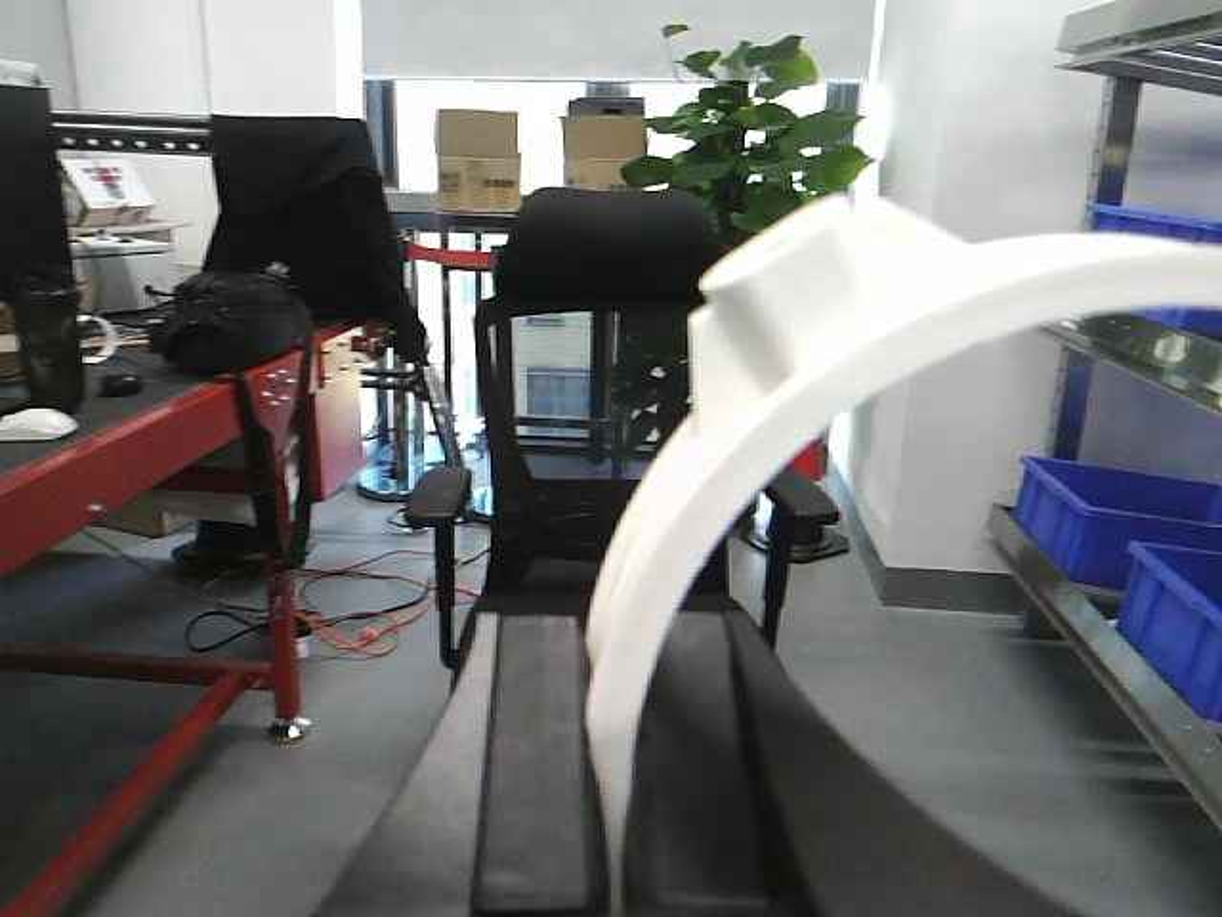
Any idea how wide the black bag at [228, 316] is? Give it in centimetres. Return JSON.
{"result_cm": 17.0}

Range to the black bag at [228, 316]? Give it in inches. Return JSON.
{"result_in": 62.9}

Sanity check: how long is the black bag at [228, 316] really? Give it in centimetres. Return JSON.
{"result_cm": 27.5}

